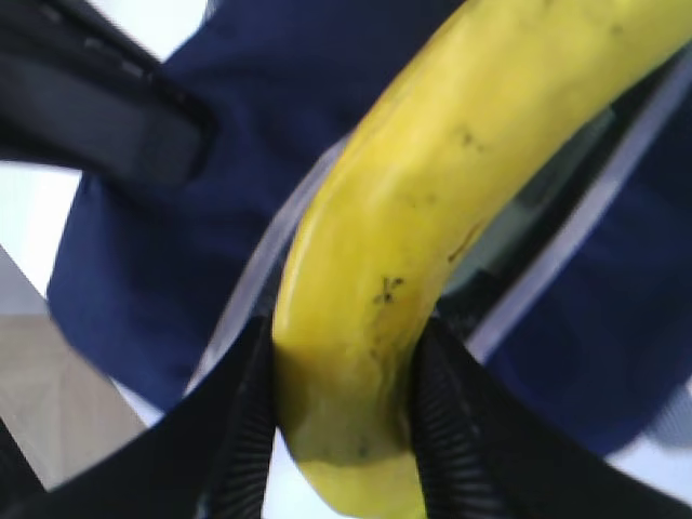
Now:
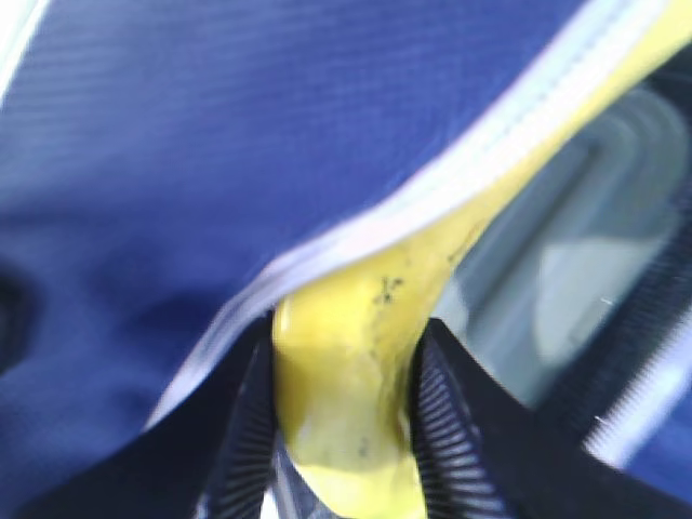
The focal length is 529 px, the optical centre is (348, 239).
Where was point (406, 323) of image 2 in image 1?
moved
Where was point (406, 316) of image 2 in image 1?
moved
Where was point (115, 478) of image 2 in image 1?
on the gripper
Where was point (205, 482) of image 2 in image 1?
on the gripper
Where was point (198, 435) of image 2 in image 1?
on the gripper
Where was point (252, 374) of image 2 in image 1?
on the gripper
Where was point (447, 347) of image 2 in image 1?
on the gripper
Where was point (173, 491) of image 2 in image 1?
on the gripper
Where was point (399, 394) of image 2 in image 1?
moved
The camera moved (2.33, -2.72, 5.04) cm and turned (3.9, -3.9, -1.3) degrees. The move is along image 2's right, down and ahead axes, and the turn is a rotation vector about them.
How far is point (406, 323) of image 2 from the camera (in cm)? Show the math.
Same point in image 1: it moved, so can't triangulate
Depth by eye ≈ 9.9 cm
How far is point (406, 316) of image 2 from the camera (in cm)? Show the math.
Same point in image 1: it moved, so can't triangulate
Depth by eye ≈ 9.8 cm
